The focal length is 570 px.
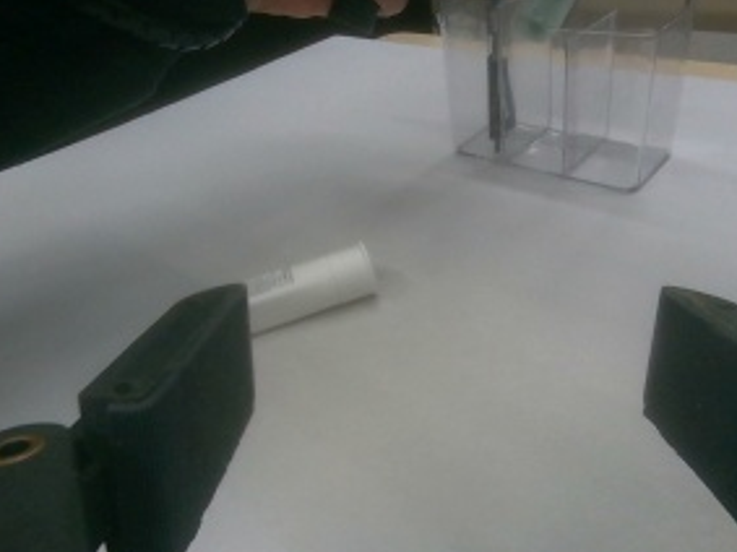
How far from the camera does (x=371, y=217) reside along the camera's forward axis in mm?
336

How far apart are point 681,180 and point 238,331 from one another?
11.97 inches

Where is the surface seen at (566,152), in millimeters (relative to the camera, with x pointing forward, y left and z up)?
(323, -115, 72)

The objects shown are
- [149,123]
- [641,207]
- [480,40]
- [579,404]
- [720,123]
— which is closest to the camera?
[579,404]

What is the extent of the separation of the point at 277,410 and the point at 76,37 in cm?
18.4

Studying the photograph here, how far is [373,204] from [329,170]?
0.205 feet

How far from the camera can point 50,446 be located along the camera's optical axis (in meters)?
0.063

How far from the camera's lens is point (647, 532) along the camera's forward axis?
164mm

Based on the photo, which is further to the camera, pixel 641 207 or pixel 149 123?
pixel 149 123

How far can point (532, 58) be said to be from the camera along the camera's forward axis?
0.304 meters

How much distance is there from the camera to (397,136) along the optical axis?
1.383ft

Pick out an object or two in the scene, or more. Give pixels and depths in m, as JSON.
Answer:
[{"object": "tube", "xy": [308, 285], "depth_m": 0.260}, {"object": "black pen", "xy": [496, 89], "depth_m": 0.332}]

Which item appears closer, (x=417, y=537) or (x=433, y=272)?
(x=417, y=537)

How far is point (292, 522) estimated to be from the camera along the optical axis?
0.189 metres

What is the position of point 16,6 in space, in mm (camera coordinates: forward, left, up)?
(244, 147, 113)

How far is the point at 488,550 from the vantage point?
0.557ft

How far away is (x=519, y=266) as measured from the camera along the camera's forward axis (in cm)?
27.5
